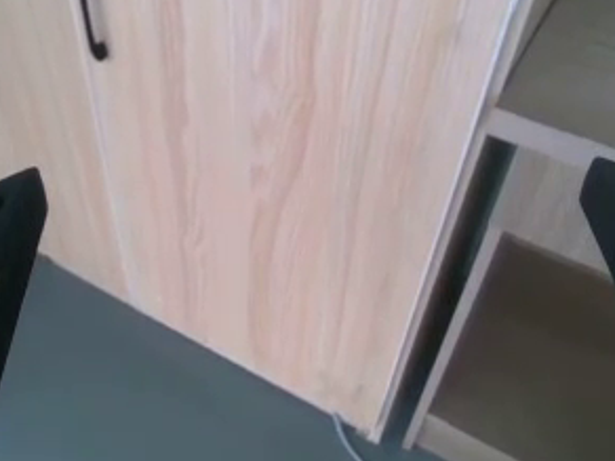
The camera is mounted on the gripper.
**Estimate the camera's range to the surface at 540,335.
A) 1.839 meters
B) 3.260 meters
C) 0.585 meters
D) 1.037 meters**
D) 1.037 meters

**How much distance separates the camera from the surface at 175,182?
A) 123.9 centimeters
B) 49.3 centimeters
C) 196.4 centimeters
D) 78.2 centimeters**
D) 78.2 centimeters

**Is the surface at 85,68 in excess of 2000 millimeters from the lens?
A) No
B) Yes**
A) No

